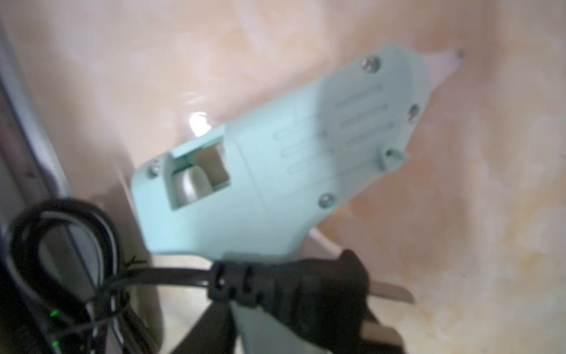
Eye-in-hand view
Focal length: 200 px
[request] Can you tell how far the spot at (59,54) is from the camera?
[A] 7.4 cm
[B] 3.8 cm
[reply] [A] 7.4 cm
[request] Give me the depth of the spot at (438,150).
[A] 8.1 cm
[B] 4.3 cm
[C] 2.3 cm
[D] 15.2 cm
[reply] [A] 8.1 cm
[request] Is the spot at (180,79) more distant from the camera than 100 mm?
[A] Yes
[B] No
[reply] [B] No
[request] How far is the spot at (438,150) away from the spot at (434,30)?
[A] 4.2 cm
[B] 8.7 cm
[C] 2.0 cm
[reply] [A] 4.2 cm
